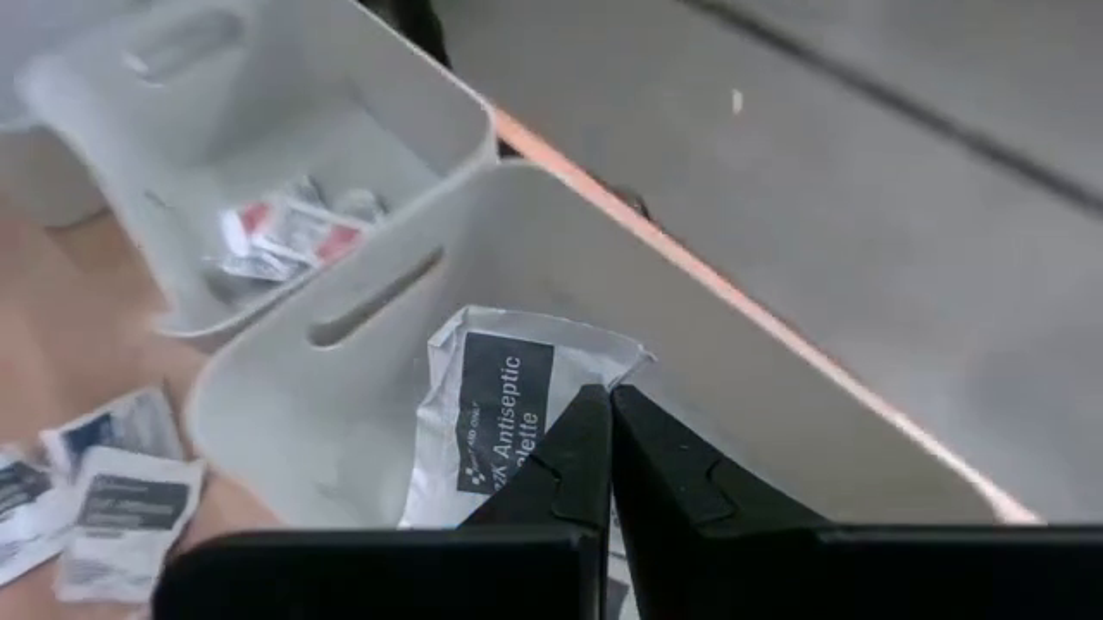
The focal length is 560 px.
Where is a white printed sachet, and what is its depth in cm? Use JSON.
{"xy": [140, 489], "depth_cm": 22.4}
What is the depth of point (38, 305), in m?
0.281
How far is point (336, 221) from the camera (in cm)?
28.7
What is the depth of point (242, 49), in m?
0.296
